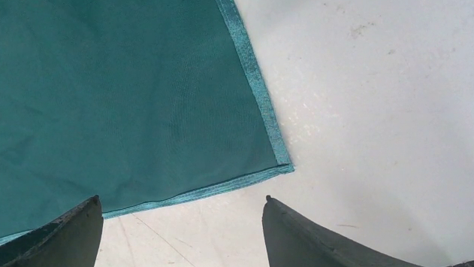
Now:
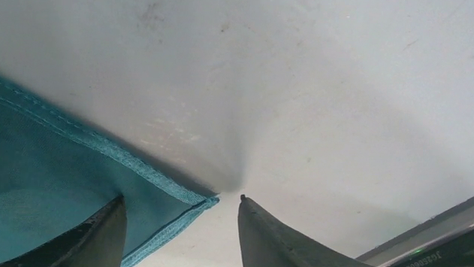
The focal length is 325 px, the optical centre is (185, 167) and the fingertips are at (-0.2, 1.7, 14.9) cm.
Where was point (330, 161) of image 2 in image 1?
[408, 170]
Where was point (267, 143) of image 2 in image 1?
[372, 137]
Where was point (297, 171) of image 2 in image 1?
[380, 170]
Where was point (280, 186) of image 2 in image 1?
[362, 178]
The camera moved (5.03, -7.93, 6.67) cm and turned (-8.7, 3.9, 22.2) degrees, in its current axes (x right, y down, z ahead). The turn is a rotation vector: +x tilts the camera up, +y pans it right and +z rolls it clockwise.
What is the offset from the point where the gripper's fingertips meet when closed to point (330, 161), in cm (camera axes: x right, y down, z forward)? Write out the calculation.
Match in image 1: (408, 170)
Lens distortion: small
Corrected for the turn = (408, 170) rotated by (8.7, -3.9, -22.2) degrees = (359, 43)
Shift in y = 43 − 161 = -118 px
Pixels from centre = 43 − 167 = -124 px
Depth = (focal length × move down − pixels from centre × move ahead) ÷ shift = (325 × (-7.93) − (-124) × 6.67) ÷ (-118) = (-2577.25 − (-827.08)) ÷ (-118) = -1750.17 ÷ (-118) = 14.8 cm
Right of the camera = (x − centre x) × depth ÷ focal length = (330 − 185) × 14.8 ÷ 325 = 6.6 cm
Down from the camera = (y − centre y) × depth ÷ focal length = (161 − 167) × 14.8 ÷ 325 = -0.3 cm
Offset = (right, down, depth) − fingertips = (6.6, -0.3, 14.8) − (-0.2, 1.7, 14.9) = (6.8, -2.0, -0.1) cm
Between the fingers? no
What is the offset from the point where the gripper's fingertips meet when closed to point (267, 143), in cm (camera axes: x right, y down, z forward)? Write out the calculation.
Match in image 1: (372, 137)
Lens distortion: small
Corrected for the turn = (372, 137) rotated by (8.7, -3.9, -22.2) degrees = (317, 24)
Shift in y = 24 − 143 = -119 px
Pixels from centre = 24 − 167 = -143 px
Depth = (focal length × move down − pixels from centre × move ahead) ÷ shift = (325 × (-7.93) − (-143) × 6.67) ÷ (-119) = (-2577.25 − (-953.81)) ÷ (-119) = -1623.44 ÷ (-119) = 13.6 cm
Right of the camera = (x − centre x) × depth ÷ focal length = (267 − 185) × 13.6 ÷ 325 = 3.4 cm
Down from the camera = (y − centre y) × depth ÷ focal length = (143 − 167) × 13.6 ÷ 325 = -1.0 cm
Offset = (right, down, depth) − fingertips = (3.4, -1.0, 13.6) − (-0.2, 1.7, 14.9) = (3.6, -2.7, -1.3) cm
Between the fingers? no
